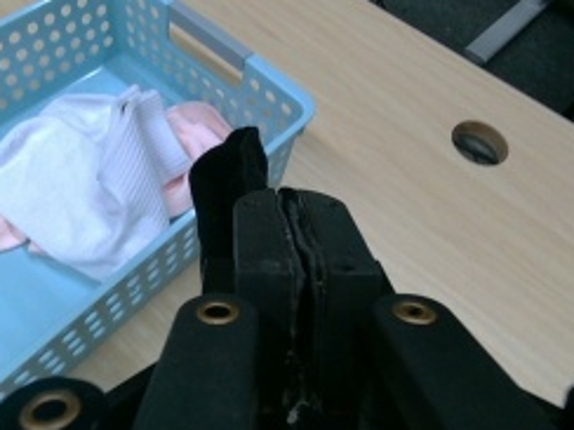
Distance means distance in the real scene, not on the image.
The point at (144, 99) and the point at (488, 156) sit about 29.6 cm from each other.
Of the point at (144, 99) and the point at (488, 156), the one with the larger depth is the point at (488, 156).
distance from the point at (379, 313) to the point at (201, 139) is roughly 33.1 cm
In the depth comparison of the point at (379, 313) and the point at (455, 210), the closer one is the point at (379, 313).
